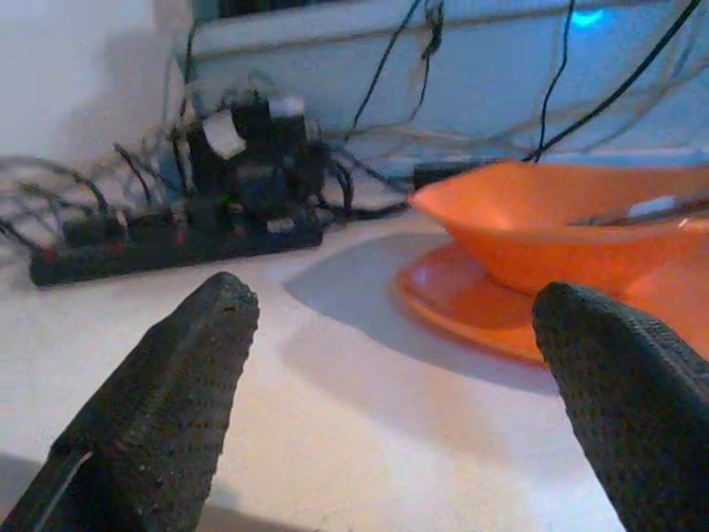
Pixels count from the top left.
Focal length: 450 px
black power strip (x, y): (166, 245)
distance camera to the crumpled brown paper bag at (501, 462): crumpled brown paper bag not visible
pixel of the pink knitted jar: no pink knitted jar in view
